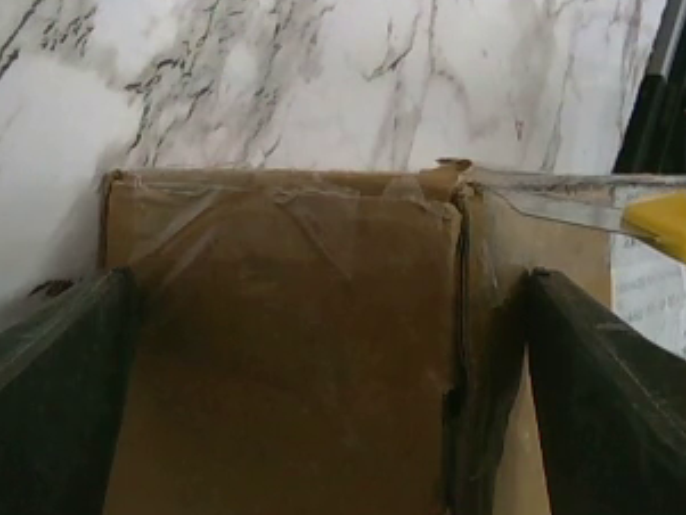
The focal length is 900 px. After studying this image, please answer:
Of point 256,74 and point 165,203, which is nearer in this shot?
point 165,203

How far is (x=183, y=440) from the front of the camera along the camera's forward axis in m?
0.147

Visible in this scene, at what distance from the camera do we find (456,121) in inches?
11.00

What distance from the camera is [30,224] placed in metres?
0.147

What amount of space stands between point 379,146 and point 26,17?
117 millimetres

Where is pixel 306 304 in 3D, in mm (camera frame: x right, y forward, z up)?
(-5, 134, -7)

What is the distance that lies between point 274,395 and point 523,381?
1.54 inches

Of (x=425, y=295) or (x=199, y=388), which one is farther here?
(x=199, y=388)

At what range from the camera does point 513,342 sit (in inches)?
5.44

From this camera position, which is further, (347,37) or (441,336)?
(347,37)

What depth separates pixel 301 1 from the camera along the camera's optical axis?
202 mm

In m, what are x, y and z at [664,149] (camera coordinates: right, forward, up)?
(0.178, 0.488, 0.060)

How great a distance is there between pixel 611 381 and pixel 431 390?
1.27 inches

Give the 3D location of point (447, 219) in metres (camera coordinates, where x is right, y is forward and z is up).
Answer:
(0.014, 0.123, 0.005)

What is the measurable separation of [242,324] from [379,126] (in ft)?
0.365

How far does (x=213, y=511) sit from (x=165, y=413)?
0.017 metres

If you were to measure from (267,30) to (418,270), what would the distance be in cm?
8.9

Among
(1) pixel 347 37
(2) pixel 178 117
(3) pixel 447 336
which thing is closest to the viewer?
(3) pixel 447 336

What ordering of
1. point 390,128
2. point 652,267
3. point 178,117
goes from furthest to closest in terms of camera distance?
point 390,128 → point 652,267 → point 178,117

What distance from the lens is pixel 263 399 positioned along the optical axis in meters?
0.139

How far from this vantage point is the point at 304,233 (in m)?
0.134

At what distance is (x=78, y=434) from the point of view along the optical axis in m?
0.122

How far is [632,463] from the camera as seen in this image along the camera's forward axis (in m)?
0.090
